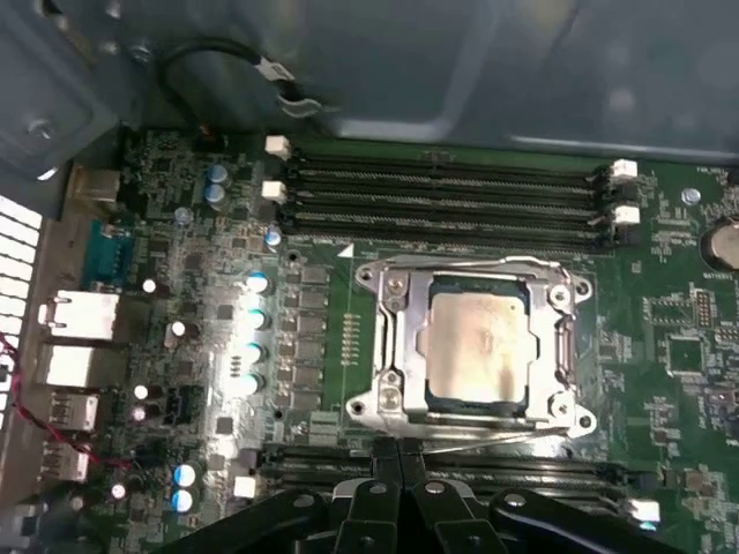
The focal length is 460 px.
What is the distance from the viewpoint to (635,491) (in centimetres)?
17.1

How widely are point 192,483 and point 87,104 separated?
140 millimetres

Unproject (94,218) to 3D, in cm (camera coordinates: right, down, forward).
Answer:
(-11.2, -2.6, 18.7)

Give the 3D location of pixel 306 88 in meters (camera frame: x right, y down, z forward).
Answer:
(-0.024, -0.077, 0.182)

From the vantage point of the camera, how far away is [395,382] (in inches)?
7.34

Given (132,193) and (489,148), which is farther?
(489,148)

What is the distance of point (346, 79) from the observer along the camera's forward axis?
0.573ft

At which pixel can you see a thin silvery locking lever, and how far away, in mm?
(499, 442), 185 mm

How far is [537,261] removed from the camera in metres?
0.195

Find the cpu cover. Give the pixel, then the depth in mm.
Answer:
[395, 336], 188 mm

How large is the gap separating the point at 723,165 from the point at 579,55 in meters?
0.115

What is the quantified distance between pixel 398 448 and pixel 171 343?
10.3 centimetres

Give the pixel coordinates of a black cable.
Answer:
[232, 46]

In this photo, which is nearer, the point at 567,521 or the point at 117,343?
the point at 567,521

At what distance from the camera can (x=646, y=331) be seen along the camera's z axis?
7.72 inches

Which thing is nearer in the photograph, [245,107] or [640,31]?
[640,31]

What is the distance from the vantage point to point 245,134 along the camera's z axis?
209 millimetres

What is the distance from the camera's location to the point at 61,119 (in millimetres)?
140

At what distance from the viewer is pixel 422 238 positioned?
7.85 inches

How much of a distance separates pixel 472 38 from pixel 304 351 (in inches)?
5.03
